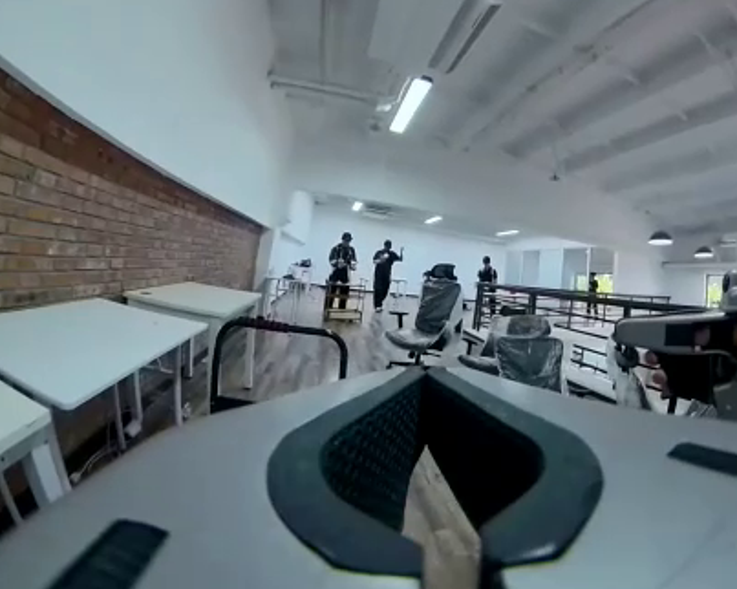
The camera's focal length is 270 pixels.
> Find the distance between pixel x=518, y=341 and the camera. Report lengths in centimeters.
Around 189.4 cm.
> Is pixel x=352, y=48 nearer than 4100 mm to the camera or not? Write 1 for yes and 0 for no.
1
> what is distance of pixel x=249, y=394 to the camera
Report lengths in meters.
Looks like 2.097 m.
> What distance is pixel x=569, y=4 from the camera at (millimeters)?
The camera is 1100 mm from pixel x=569, y=4.
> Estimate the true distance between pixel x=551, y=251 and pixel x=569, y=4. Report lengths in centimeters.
About 439.3 cm apart.
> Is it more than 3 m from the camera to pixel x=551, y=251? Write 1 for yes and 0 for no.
1
